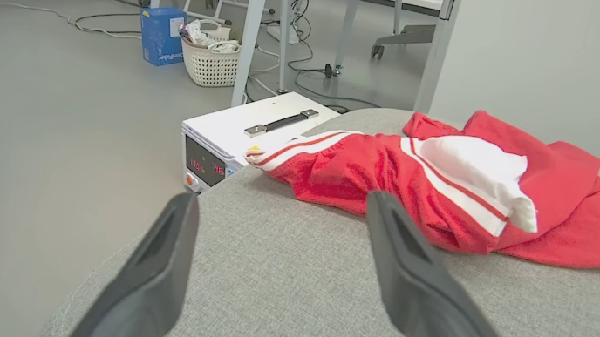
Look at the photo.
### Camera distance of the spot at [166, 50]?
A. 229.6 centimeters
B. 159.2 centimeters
B

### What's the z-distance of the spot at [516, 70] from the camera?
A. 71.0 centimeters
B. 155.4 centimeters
A

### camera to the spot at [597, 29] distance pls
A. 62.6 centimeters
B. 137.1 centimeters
A

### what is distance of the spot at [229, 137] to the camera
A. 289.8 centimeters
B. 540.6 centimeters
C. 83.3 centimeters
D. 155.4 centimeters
C

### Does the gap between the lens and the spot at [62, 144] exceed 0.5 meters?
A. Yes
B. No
A

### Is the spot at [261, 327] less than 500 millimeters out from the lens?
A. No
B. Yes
B

